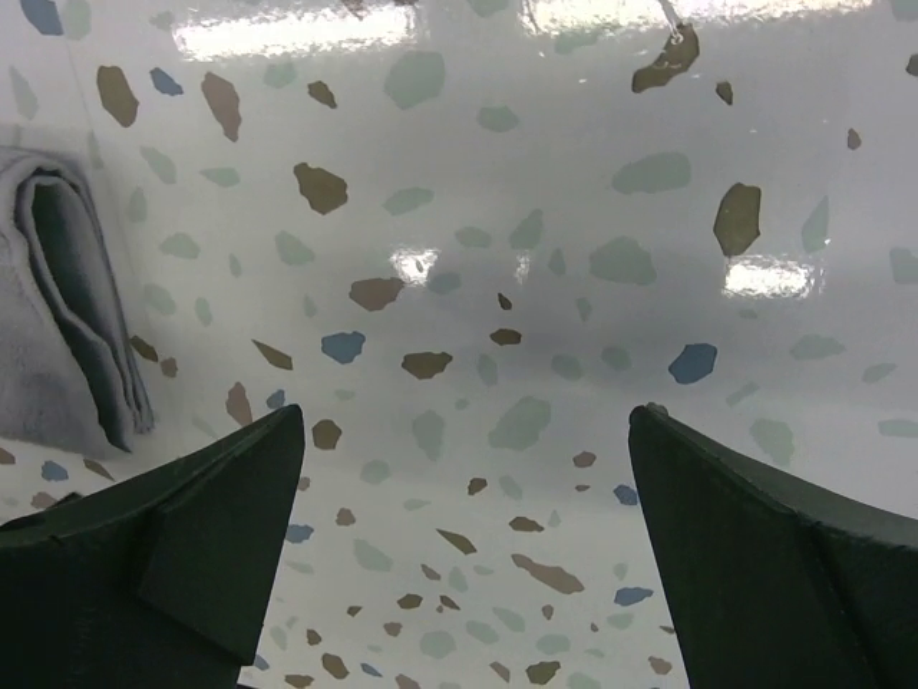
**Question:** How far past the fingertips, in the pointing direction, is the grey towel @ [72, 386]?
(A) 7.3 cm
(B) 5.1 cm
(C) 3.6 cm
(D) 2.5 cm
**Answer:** (B) 5.1 cm

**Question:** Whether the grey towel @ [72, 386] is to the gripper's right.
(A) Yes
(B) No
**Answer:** (B) No

